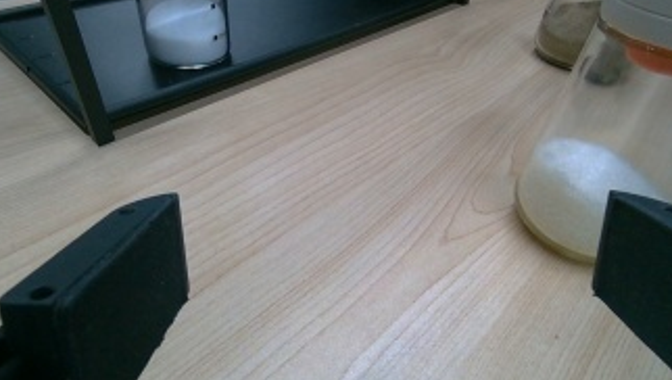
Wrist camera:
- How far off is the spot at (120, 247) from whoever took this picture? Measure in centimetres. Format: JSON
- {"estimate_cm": 7.1}
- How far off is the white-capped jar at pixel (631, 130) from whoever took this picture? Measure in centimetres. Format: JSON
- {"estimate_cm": 19.5}
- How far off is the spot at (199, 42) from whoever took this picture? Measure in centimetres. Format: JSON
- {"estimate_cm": 35.1}
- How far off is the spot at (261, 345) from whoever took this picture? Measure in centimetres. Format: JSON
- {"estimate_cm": 18.8}
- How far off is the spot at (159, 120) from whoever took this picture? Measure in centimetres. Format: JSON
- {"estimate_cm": 32.2}
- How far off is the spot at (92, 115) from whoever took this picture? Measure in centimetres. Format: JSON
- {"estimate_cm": 28.4}
